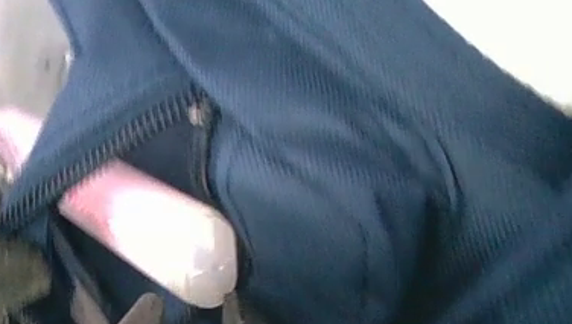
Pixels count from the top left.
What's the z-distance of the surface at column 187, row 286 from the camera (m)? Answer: 0.129
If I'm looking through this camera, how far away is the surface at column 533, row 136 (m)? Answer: 0.103
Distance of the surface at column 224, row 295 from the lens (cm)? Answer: 13.1
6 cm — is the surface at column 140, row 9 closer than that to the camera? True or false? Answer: False
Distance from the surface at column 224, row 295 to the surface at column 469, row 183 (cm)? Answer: 5.2
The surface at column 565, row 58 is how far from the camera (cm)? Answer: 10.0
